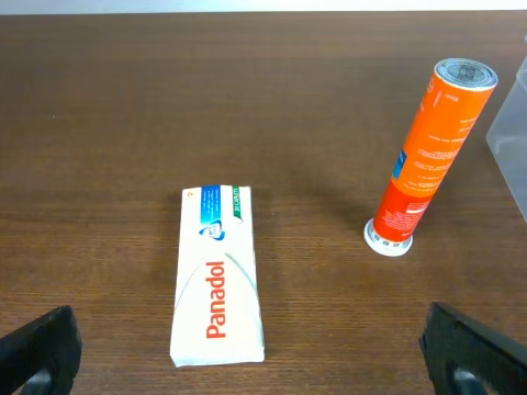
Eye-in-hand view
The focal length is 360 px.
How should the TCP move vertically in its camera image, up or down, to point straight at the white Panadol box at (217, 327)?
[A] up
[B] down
B
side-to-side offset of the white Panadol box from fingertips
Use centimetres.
2.0 centimeters to the left
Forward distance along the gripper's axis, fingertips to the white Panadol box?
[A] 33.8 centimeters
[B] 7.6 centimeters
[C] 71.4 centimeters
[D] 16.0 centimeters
B
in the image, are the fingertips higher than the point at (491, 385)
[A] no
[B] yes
B
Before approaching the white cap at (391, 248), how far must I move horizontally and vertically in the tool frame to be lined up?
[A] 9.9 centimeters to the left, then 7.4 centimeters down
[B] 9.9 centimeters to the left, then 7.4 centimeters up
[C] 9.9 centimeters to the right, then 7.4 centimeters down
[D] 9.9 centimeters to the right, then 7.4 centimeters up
C
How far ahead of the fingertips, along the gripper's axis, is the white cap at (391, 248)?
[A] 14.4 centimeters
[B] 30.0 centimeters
A
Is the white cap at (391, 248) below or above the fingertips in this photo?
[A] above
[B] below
A
